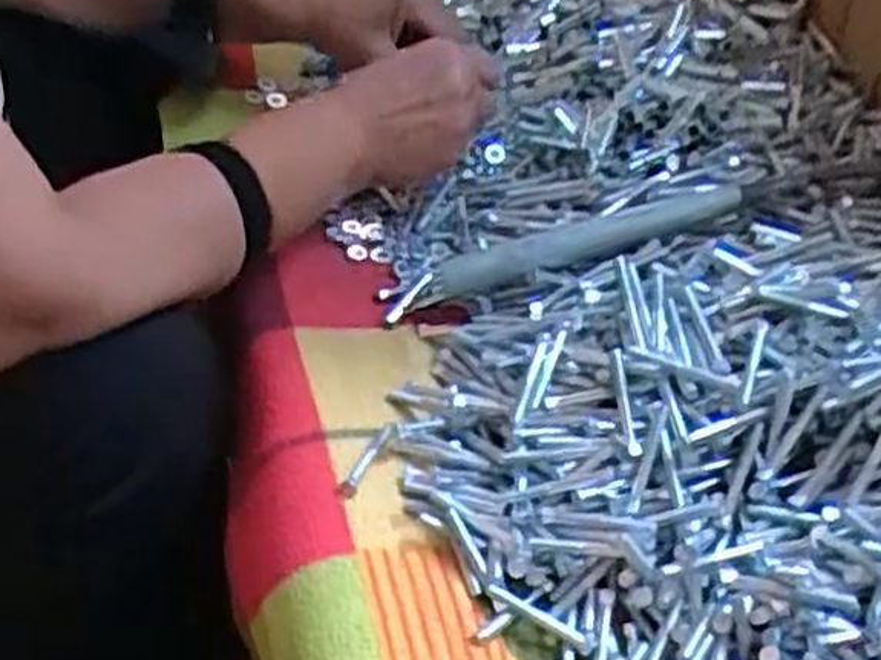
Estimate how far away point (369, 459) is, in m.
0.568
